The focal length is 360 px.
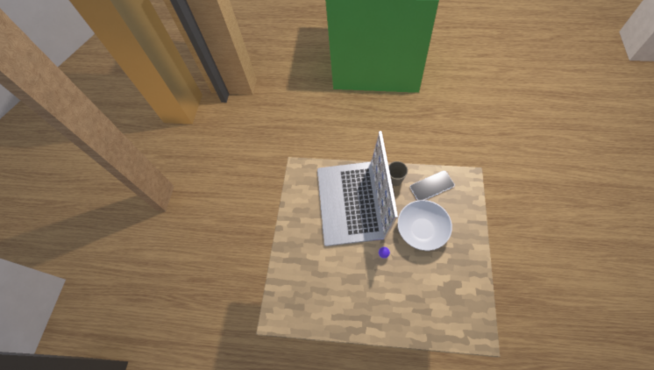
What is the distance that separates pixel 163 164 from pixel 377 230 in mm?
1768

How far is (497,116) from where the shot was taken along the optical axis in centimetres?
246.7

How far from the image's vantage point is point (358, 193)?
4.504 ft

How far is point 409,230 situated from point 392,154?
1.16 m

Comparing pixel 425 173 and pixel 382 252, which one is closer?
pixel 382 252

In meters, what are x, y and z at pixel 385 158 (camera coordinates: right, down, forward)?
(0.196, -0.089, 1.210)

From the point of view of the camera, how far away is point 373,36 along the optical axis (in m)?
2.23

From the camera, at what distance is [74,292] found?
83.78 inches

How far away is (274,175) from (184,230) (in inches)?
25.14

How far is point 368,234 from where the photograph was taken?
1.29m

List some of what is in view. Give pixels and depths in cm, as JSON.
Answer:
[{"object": "laptop", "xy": [357, 200], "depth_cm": 136.1}, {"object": "bowl", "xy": [424, 224], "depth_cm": 130.3}, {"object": "phone", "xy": [431, 186], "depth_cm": 136.8}, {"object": "cup", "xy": [397, 173], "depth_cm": 140.2}]

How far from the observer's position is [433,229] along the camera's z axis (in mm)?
1293

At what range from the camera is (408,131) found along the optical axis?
2.46 meters

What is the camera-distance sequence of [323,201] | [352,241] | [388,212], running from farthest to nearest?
[323,201]
[352,241]
[388,212]

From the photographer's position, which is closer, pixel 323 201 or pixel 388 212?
pixel 388 212

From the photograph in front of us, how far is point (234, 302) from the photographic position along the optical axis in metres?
2.03

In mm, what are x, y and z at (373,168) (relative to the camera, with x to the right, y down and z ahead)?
(180, -62, 1398)

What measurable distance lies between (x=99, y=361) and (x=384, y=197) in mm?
1542
